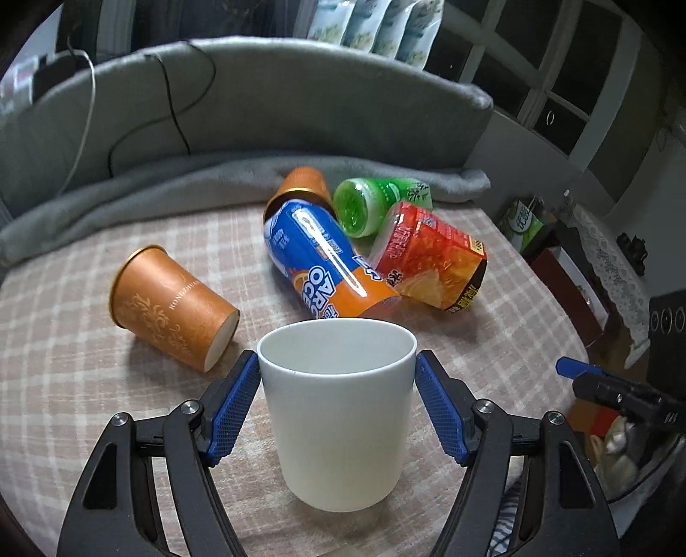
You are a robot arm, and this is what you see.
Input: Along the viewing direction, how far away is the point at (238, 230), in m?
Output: ~0.273 metres.
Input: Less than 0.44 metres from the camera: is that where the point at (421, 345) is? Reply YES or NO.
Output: YES.
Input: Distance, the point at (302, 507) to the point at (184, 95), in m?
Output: ~0.395 metres.
